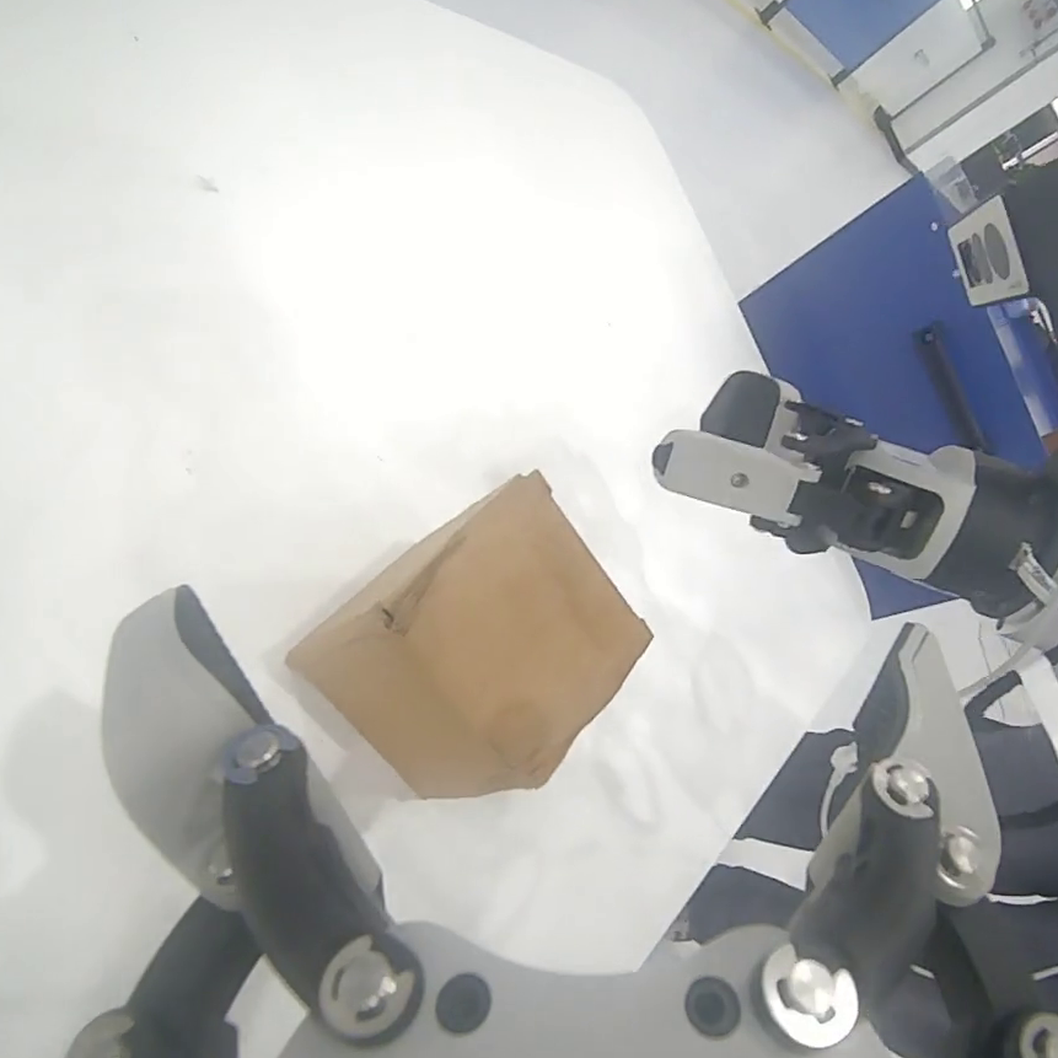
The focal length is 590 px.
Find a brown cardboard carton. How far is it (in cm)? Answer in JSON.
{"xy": [495, 637], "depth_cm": 18.5}
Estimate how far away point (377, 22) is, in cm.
34.6
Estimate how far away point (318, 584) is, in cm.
23.7
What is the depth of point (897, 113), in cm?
488.7
